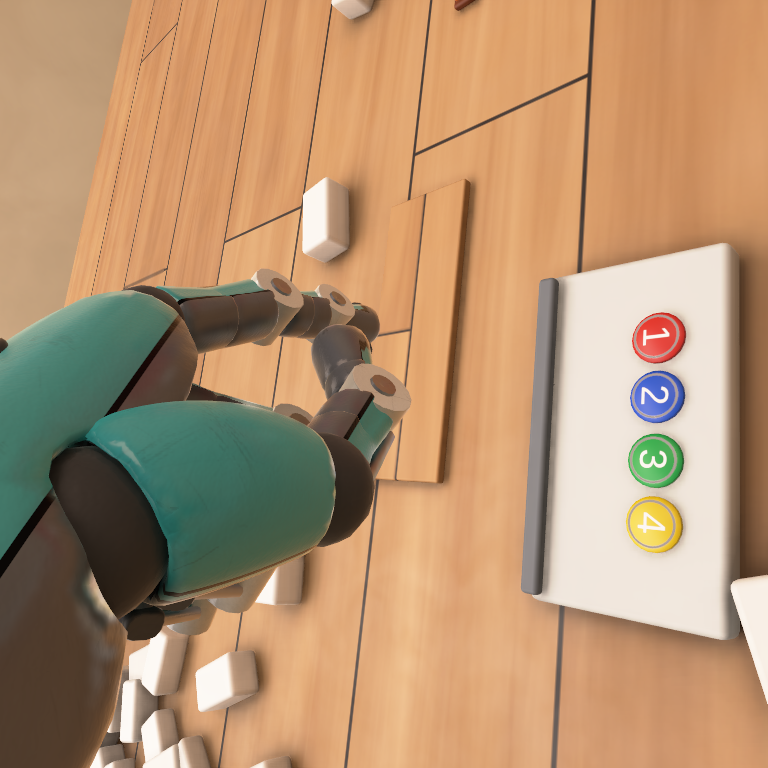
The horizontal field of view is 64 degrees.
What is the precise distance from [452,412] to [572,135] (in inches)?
5.91

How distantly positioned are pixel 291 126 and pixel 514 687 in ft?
1.48

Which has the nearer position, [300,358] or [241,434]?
[241,434]

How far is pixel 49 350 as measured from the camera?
0.06 metres

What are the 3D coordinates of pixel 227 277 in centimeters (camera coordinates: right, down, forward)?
(-13.8, -9.4, 54.4)

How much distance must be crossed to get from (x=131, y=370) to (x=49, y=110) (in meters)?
2.11

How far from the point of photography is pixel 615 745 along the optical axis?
22.9cm

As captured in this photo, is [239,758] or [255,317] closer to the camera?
[255,317]

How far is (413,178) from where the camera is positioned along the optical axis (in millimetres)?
386

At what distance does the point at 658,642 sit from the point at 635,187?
0.618 ft

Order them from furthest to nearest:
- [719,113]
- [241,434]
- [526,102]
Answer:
[526,102]
[719,113]
[241,434]

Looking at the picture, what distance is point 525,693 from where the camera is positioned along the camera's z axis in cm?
25.9

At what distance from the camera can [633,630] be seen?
233 millimetres

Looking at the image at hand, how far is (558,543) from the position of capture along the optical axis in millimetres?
248

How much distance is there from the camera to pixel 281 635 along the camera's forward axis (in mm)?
383

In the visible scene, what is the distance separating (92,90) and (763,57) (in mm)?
2070

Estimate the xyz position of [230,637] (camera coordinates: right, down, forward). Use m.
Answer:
(-0.105, 0.174, 0.423)

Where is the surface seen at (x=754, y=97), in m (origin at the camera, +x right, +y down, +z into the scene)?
(0.147, -0.113, 0.243)

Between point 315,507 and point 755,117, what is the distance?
0.850 ft

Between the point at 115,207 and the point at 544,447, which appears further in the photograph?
the point at 115,207

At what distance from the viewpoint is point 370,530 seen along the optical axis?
34.7 centimetres

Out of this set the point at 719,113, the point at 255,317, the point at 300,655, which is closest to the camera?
the point at 255,317

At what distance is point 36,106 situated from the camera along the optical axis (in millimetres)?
1756
